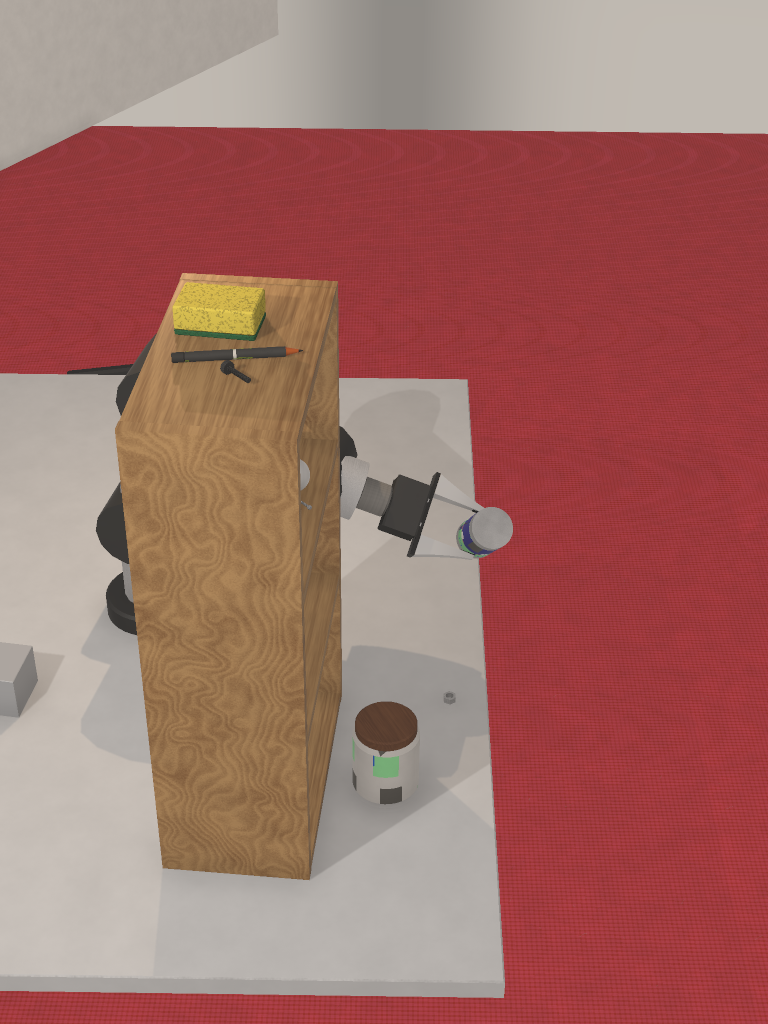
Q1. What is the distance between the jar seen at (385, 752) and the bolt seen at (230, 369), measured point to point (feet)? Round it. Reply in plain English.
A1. In the real scene, the jar seen at (385, 752) and the bolt seen at (230, 369) are separated by 2 feet, point to point.

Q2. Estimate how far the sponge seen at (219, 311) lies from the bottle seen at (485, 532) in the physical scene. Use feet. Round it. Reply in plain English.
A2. Measured in 3D, the distance from the bottle seen at (485, 532) to the sponge seen at (219, 311) is 2 feet.

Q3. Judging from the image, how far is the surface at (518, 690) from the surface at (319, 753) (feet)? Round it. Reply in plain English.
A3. The actual distance between the surface at (518, 690) and the surface at (319, 753) is close to 5 feet.

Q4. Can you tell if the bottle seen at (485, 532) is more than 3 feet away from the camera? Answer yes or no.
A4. yes

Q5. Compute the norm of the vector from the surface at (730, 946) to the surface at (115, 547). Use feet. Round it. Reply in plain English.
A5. The surface at (730, 946) and the surface at (115, 547) sit about 5 feet from each other.

